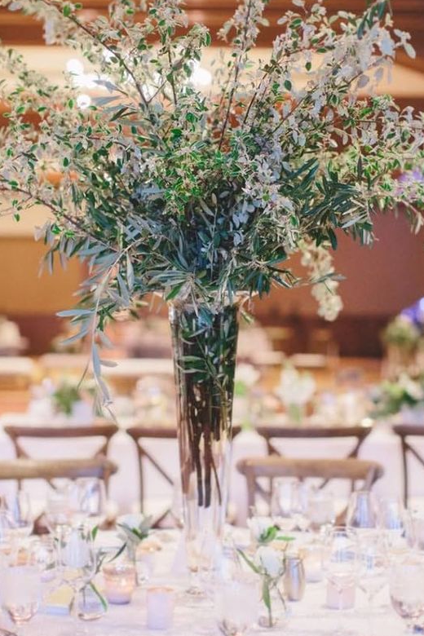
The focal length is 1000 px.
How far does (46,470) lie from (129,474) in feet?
4.89

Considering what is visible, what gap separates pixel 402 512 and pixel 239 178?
965mm

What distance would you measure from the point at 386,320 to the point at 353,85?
15.4m

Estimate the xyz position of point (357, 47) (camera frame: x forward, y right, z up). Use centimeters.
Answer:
(199, 29, 54)

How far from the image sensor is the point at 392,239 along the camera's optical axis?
58.0ft

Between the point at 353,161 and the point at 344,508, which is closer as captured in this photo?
the point at 353,161

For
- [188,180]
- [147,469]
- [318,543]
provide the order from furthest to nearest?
[147,469]
[318,543]
[188,180]

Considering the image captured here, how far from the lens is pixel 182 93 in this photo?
7.07 feet

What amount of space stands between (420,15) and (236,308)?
12.7ft

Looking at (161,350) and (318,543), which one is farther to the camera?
(161,350)

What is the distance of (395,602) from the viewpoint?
1.98 meters

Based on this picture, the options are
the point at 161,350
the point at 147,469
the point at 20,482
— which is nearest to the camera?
the point at 20,482

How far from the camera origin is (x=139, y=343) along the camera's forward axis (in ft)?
42.4

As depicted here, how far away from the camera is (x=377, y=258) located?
17.7 meters

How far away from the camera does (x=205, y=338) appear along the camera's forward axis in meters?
2.34

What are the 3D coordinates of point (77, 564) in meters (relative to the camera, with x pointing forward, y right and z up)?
(2.10, -0.28, -0.51)

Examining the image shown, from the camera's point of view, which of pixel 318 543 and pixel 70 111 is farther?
pixel 318 543

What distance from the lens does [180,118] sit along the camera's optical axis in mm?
2143

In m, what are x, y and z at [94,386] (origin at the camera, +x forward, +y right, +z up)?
(2.07, -0.24, -0.14)

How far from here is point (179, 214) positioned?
7.07 ft

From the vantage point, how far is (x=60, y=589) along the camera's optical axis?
2.36 metres

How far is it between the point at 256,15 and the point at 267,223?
444mm

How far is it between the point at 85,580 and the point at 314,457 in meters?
2.80
